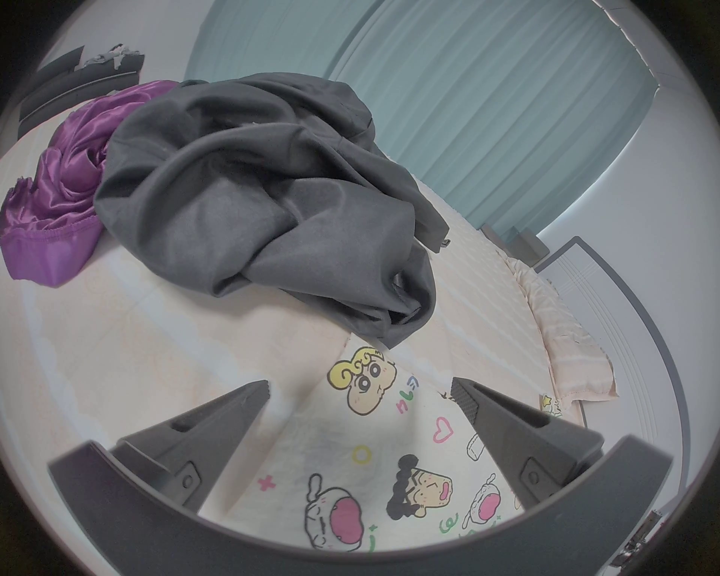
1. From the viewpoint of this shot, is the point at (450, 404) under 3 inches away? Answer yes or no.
no
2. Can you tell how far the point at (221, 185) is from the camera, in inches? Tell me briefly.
Around 3.0 inches.
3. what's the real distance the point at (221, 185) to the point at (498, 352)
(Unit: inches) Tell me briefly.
roughly 14.4 inches
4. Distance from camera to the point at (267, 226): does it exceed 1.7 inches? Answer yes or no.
yes
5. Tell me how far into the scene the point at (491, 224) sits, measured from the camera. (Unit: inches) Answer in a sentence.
The depth is 46.8 inches.
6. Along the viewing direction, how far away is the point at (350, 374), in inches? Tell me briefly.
4.3 inches, roughly.
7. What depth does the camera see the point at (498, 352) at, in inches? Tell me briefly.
Maybe 9.9 inches.
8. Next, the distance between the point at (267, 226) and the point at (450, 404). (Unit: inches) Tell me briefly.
approx 7.6 inches
